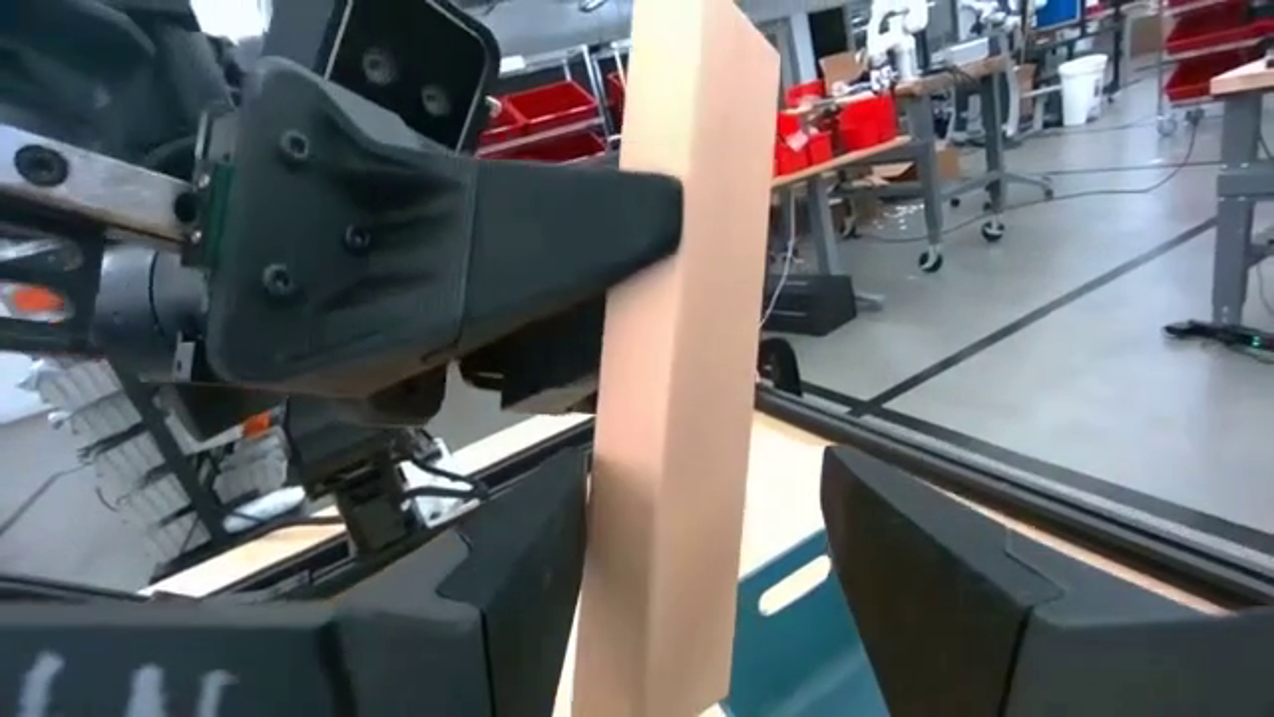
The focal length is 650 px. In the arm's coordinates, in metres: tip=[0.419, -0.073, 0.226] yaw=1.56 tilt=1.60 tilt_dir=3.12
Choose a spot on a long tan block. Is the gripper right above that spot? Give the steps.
Long tan block: pixel (679, 355)
Going straight down, the gripper lands at: (701, 469)
Error right in the image ≈ 0.001 m
Error up in the image ≈ -0.001 m
Image right, in the arm's axes = (cos(yaw), sin(yaw)) = (cos(1.56), sin(1.56)) = (0.011, 1.000)
Image up, in the arm's axes = (-sin(yaw), cos(yaw)) = (-1.000, 0.011)
Move = error right * image right + error up * image up = 0.001 * (0.011, 1.000) + (-0.001) * (-1.000, 0.011) = (0.001, 0.001) m
Target = tip + move = (0.419, -0.073) + (0.001, 0.001) = (0.420, -0.072) m
Distance to move = sqrt(0.001^2 + 0.001^2) = 0.001 m
Lined up (within 0.02 m)? 0.001 < 0.02, so yes
